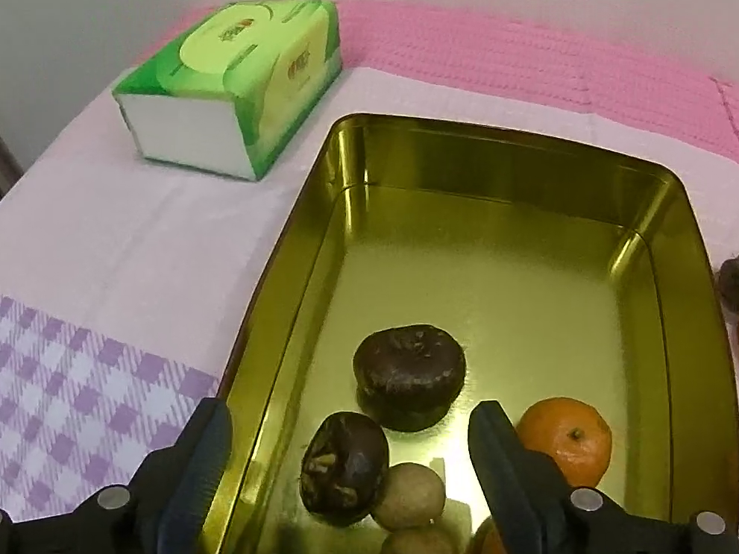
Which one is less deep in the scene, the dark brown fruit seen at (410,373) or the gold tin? dark brown fruit
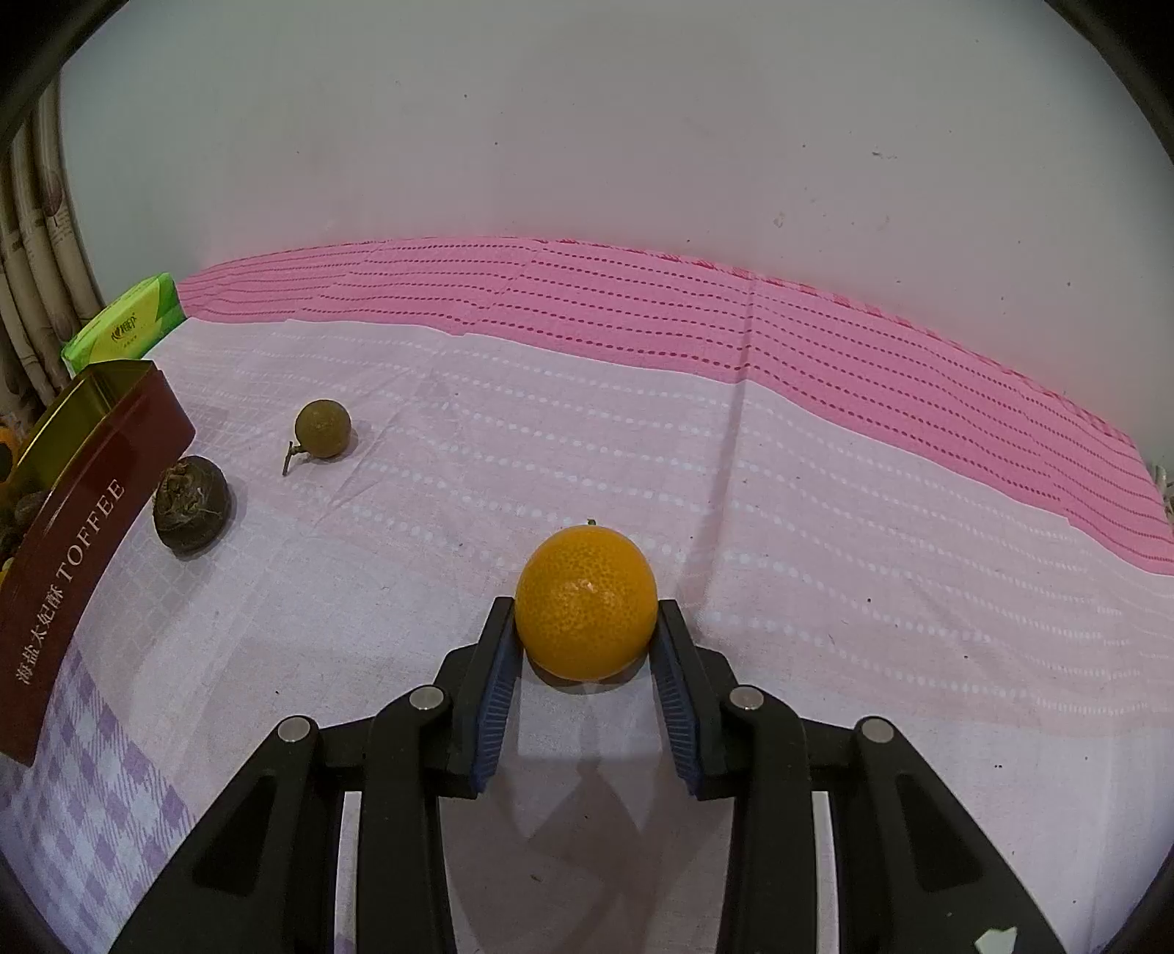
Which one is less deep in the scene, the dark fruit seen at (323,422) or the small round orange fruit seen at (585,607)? small round orange fruit
